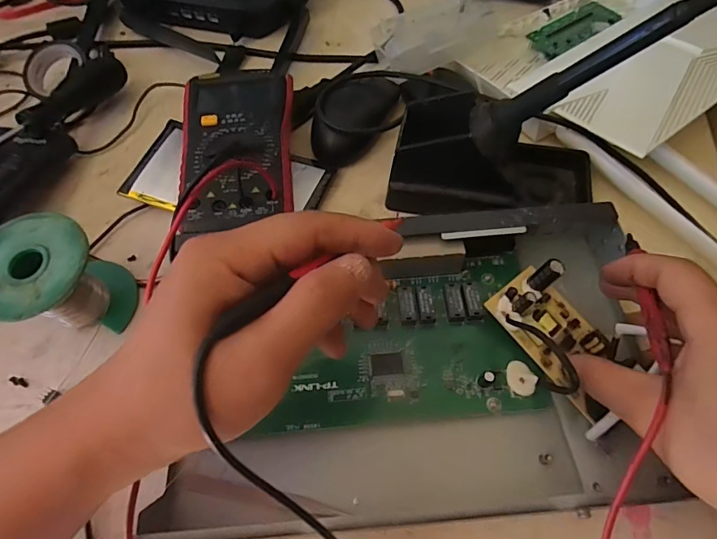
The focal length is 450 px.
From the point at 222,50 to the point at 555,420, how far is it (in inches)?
16.67

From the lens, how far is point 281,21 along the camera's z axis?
462 mm

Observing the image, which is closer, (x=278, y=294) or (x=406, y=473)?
(x=278, y=294)

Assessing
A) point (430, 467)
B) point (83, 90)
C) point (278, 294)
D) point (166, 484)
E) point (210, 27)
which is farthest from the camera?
point (210, 27)

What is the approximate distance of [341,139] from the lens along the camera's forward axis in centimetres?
37.0

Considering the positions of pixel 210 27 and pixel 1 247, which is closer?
pixel 1 247

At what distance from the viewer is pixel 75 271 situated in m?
0.259

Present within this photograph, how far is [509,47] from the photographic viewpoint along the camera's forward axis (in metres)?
0.435

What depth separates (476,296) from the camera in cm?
29.7

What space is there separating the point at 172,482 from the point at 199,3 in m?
0.459

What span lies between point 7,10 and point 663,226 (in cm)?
67.2

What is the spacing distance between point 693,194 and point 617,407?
22.8cm

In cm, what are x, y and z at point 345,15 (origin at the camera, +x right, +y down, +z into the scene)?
(-1.4, -27.6, 49.2)

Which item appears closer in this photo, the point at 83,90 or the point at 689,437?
the point at 689,437

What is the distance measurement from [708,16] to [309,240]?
18.10 inches

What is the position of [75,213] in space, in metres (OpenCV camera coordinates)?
(-0.224, -0.044, 0.356)

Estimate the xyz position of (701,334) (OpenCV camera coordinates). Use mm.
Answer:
(151, 29, 199)

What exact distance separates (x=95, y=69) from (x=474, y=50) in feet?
1.163

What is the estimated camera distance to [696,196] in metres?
0.352

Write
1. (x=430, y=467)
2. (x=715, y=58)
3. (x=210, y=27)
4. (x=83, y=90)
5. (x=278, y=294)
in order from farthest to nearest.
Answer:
1. (x=210, y=27)
2. (x=83, y=90)
3. (x=715, y=58)
4. (x=430, y=467)
5. (x=278, y=294)

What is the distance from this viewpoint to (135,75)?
1.402ft

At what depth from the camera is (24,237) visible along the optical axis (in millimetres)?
270

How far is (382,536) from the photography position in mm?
245
